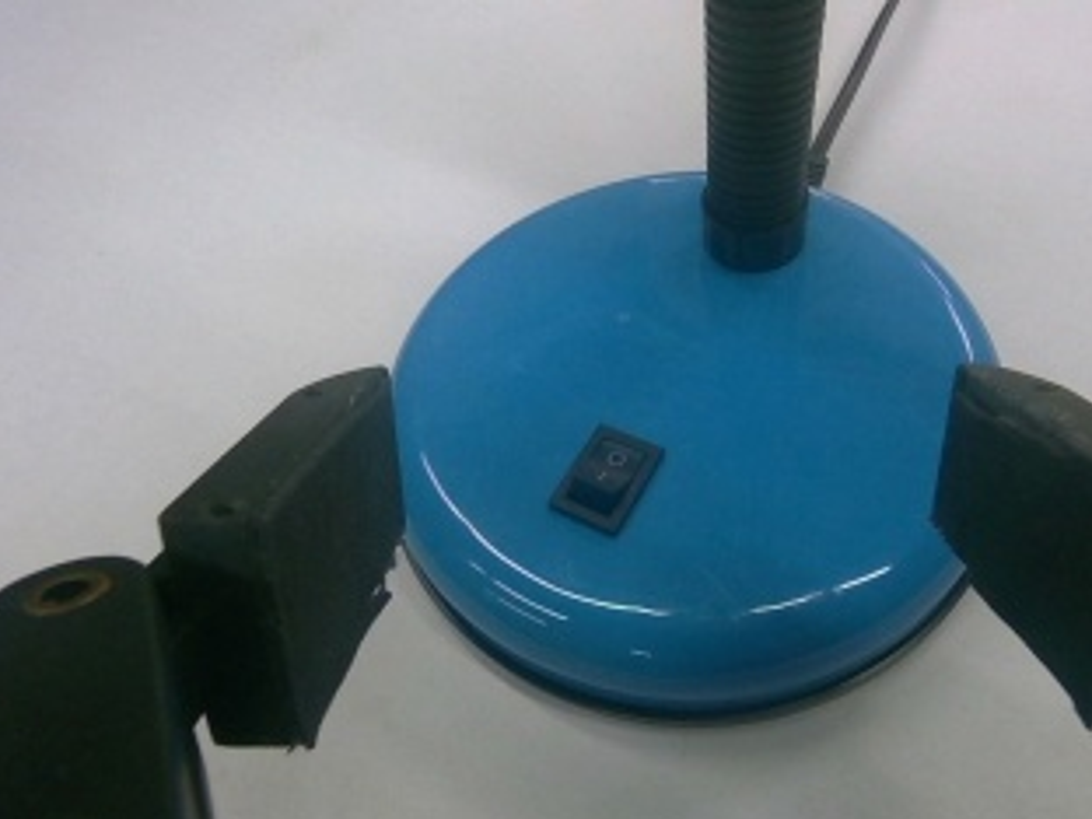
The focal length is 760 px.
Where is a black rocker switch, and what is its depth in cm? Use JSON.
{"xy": [596, 495], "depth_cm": 14.8}
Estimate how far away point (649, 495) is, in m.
0.149
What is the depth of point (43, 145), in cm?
28.9
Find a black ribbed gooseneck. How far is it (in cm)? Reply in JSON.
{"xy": [747, 159], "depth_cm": 15.9}
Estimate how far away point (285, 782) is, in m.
0.149
